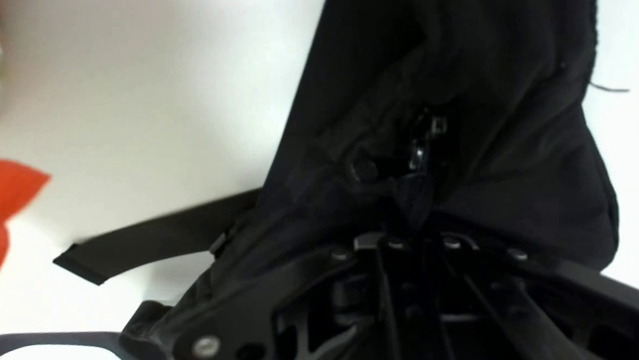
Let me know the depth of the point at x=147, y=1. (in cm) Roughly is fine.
14cm
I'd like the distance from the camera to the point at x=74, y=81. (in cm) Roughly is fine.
17cm
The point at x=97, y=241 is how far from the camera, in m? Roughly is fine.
0.25m
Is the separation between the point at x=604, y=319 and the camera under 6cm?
No
